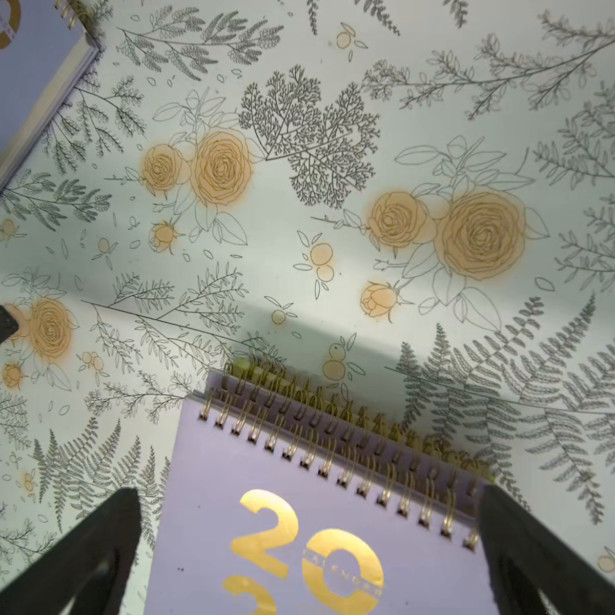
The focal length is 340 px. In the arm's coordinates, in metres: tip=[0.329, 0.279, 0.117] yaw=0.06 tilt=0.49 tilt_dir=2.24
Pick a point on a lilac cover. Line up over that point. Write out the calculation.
Lilac cover: at (436, 577)
Where the gripper would land: (358, 395)
Error right in the image: about 0.039 m
Error up in the image: about -0.051 m
Image right, in the arm's axes = (cos(yaw), sin(yaw)) = (cos(0.06), sin(0.06)) = (0.998, 0.060)
Image up, in the arm's axes = (-sin(yaw), cos(yaw)) = (-0.060, 0.998)
Move = error right * image right + error up * image up = 0.039 * (0.998, 0.060) + (-0.051) * (-0.060, 0.998) = (0.042, -0.049) m
Target = tip + move = (0.329, 0.279) + (0.042, -0.049) = (0.371, 0.230) m
Length of the move = sqrt(0.042^2 + (-0.049)^2) = 0.065 m
Already lined up (within 0.02 m)? 0.065 >= 0.02, so no
